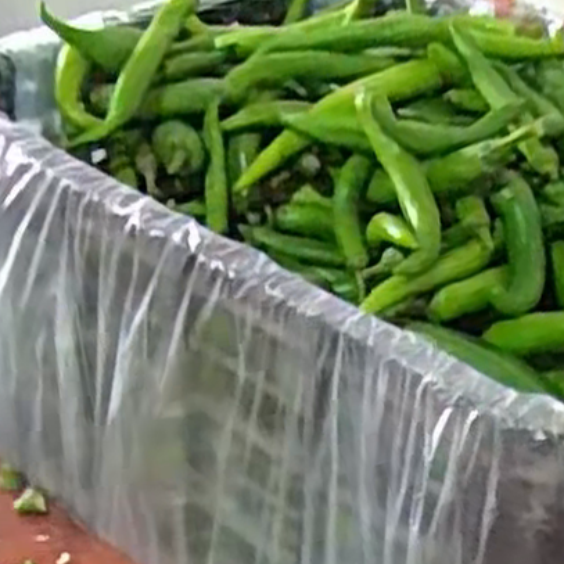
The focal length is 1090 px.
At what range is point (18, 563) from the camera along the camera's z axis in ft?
2.155

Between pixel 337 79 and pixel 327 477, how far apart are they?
26.0cm

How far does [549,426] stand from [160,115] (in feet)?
1.088

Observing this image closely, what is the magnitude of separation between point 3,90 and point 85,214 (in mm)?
164

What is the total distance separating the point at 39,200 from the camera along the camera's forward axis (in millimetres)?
563

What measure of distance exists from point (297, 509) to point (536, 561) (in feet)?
0.430

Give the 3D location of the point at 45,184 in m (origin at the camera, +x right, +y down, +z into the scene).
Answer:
(-0.116, -0.047, 0.553)

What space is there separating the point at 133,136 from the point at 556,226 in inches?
9.71

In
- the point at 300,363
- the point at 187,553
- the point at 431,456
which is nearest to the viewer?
the point at 431,456

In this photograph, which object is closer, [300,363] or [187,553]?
[300,363]

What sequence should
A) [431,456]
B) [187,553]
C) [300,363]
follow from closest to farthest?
1. [431,456]
2. [300,363]
3. [187,553]

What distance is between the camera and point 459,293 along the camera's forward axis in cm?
56.5

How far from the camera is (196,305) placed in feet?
1.702

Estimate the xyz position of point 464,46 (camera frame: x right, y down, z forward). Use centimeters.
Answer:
(10.9, -13.9, 65.5)

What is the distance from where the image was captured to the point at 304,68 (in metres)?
0.660

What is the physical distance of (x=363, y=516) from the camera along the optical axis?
0.519m

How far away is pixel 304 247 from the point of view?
63.7 cm

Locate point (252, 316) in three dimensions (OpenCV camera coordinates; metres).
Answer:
(-0.013, 0.016, 0.501)

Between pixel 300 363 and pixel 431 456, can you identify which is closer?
pixel 431 456

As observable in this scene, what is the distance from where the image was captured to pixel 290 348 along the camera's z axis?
48.8 cm

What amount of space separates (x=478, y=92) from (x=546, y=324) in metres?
0.156

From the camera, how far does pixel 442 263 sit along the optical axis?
567mm
